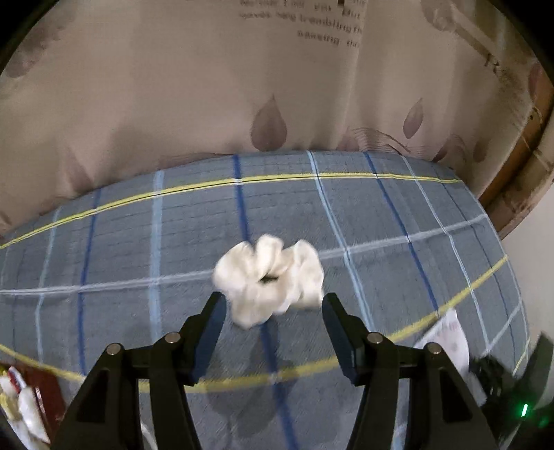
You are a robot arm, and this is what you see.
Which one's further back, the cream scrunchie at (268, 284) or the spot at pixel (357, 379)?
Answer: the cream scrunchie at (268, 284)
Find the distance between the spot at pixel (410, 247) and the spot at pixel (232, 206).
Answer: 9.1 in
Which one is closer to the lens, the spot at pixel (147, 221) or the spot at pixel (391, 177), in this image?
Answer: the spot at pixel (147, 221)
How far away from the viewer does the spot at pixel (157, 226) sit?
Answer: 8.5 in
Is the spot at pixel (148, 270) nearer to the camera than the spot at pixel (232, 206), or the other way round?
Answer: the spot at pixel (148, 270)
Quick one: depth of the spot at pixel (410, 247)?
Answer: 9.3 in
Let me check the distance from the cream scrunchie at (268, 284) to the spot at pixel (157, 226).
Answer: 5.7 in
